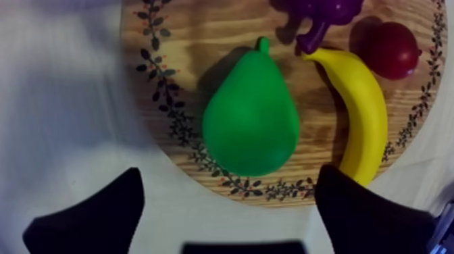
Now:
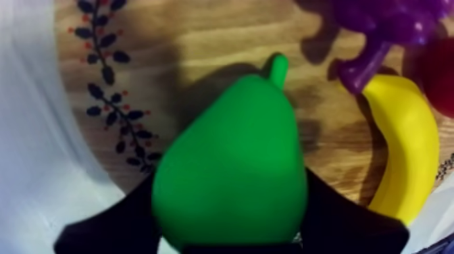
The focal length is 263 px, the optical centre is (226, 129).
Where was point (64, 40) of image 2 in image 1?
[129, 18]
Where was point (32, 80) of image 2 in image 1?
[96, 45]
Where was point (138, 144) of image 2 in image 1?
[169, 95]
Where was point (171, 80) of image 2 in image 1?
[196, 49]
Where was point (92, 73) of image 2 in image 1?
[145, 42]
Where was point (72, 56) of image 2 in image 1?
[133, 29]
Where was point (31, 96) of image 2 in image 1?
[93, 57]
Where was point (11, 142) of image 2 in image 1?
[65, 93]
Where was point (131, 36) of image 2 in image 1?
[173, 21]
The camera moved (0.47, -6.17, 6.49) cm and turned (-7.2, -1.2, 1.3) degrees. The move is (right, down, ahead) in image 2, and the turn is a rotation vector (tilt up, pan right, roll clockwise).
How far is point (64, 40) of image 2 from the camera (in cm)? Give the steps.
Match in image 1: (129, 18)
Lens distortion: too large to triangulate
Depth by eye ~ 10.5 cm
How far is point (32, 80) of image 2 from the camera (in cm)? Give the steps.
Match in image 1: (96, 45)
Lens distortion: too large to triangulate
Depth by eye ~ 11.5 cm
